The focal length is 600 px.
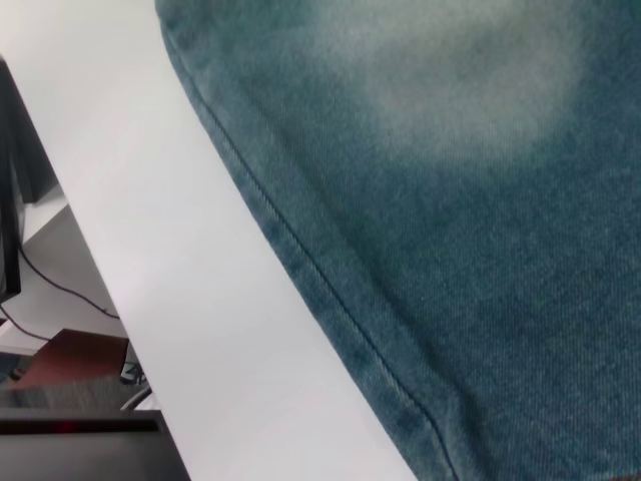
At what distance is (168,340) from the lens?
271 millimetres

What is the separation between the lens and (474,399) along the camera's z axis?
0.682 ft

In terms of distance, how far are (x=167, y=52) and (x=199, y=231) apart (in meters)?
0.103

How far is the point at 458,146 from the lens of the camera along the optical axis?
233mm

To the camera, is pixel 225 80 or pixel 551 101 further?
pixel 225 80

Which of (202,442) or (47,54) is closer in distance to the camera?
(202,442)

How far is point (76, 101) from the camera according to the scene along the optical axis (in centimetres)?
34.5

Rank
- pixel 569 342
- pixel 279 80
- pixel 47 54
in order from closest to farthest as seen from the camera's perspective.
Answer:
pixel 569 342
pixel 279 80
pixel 47 54

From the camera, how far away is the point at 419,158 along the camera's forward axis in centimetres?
23.9

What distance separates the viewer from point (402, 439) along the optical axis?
211 millimetres

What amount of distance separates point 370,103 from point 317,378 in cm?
11.5

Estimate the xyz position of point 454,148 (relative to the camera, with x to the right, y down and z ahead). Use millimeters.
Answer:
(49, -36, 233)

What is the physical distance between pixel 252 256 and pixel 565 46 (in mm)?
147

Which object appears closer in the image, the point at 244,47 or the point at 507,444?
the point at 507,444

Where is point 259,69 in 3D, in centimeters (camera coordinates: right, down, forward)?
(-3.2, -8.1, 28.7)

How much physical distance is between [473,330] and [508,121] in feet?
0.257

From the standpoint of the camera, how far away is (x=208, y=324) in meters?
0.263

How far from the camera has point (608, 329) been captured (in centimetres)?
19.7

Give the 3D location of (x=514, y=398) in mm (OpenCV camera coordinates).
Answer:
(62, 52, 204)

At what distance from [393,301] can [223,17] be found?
0.172 m

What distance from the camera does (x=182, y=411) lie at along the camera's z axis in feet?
0.846

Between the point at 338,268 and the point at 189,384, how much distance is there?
0.083 metres

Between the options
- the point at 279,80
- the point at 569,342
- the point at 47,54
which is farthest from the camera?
the point at 47,54
